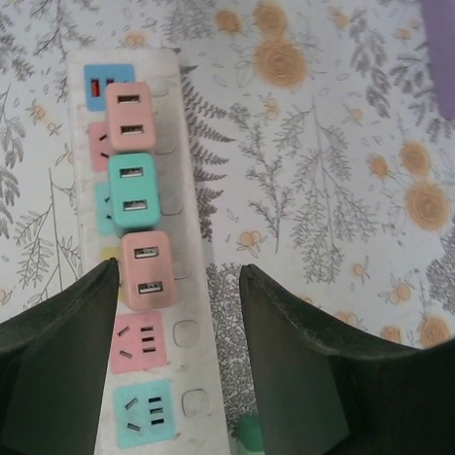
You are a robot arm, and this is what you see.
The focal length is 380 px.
State whether the bare pink socket located at 137,342 appears to the left or right of the gripper in the photo.

Left

Gripper fingertips to the bare teal socket located at 142,413, straight line: more than 30 centimetres? (yes/no)

No

Is the bare pink socket located at 137,342 down or up from the bare teal socket located at 142,413 as it appears in the image?

Up

